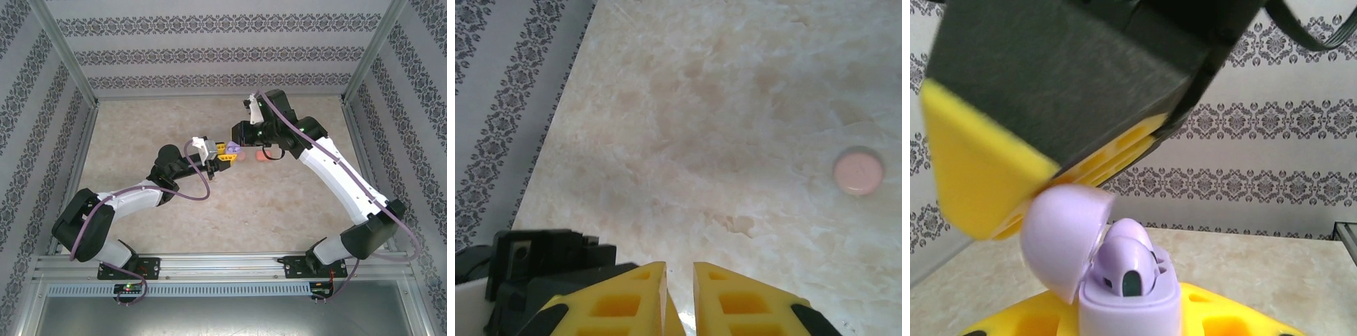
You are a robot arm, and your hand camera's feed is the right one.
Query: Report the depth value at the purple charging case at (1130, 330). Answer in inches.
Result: 2.1 in
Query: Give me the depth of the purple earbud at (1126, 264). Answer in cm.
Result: 5.7 cm
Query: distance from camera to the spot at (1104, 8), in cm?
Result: 7.6 cm
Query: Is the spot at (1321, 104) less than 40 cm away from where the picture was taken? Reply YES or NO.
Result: NO
